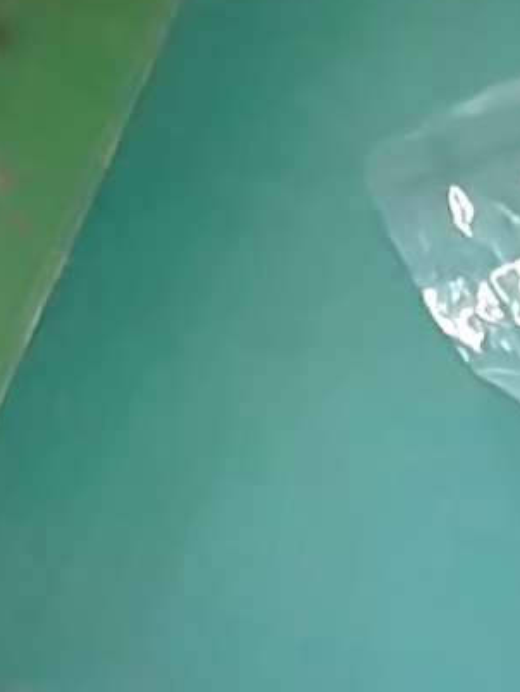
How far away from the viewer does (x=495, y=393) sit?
0.409m

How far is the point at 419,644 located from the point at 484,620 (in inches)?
0.85

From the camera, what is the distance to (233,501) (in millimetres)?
391

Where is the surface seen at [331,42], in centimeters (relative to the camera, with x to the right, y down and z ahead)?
(3.2, -13.6, 52.5)

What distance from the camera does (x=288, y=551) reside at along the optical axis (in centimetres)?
38.4

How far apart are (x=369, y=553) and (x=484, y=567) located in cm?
3.6

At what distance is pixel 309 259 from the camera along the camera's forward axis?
1.456 feet

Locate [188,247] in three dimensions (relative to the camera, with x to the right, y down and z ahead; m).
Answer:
(-0.026, -0.037, 0.441)

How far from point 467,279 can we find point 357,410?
0.076 metres

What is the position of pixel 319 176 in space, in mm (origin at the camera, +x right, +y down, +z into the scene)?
(23, -67, 469)

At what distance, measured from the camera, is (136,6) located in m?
1.452

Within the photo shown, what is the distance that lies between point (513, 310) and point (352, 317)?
0.062 meters

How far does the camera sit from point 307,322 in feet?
1.400

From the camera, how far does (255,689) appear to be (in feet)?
1.191

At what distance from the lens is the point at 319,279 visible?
438 millimetres

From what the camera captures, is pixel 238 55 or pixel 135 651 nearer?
pixel 135 651

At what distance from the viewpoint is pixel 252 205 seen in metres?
0.456

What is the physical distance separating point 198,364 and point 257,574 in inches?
2.96

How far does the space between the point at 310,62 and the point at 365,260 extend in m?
0.117
